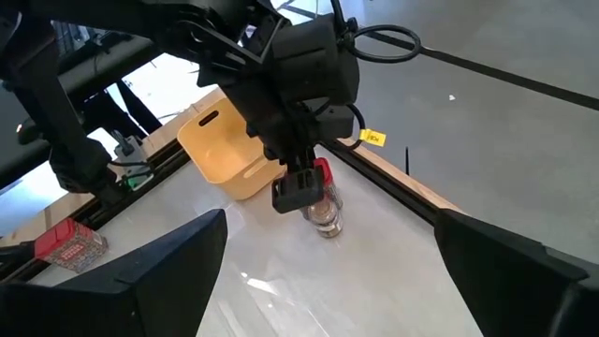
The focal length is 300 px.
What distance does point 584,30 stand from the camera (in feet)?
5.621

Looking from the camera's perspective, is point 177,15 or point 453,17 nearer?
point 177,15

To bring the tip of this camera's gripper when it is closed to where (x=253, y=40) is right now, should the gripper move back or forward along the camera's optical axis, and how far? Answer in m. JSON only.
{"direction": "forward", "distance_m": 0.156}

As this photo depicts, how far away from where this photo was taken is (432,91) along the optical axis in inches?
69.83

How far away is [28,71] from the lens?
33.3 centimetres

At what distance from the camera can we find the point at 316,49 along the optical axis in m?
0.248

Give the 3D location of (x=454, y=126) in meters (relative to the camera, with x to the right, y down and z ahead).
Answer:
(0.787, -0.220, 1.574)

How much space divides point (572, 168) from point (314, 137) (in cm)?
144.8

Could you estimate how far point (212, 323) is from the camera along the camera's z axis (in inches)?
16.64

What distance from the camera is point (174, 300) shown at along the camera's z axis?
0.072 meters

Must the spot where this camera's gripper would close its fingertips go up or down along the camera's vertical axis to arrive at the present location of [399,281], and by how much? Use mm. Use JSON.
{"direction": "down", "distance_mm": 125}

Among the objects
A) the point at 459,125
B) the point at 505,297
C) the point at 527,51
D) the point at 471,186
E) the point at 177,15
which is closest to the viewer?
the point at 505,297

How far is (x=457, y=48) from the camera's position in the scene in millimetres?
1935

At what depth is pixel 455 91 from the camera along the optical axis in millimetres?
1722

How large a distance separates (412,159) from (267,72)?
1.397m

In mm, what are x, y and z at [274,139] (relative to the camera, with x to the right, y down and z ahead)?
(-31, -31, 328)

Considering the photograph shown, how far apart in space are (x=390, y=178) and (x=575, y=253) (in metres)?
1.078

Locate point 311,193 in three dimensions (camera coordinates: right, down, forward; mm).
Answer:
(8, 25, 316)

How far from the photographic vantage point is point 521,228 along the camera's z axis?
1181mm

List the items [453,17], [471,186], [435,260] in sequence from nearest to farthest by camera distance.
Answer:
[435,260] < [471,186] < [453,17]

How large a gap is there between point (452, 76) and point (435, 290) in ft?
5.760

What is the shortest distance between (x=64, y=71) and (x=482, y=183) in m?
1.550

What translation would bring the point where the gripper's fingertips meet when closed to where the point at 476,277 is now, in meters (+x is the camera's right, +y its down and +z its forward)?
(0.038, 0.012, -0.026)

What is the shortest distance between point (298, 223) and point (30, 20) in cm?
40.0

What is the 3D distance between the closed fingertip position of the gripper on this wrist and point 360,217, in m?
0.359

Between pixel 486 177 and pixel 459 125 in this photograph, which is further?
pixel 459 125

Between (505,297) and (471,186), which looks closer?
(505,297)
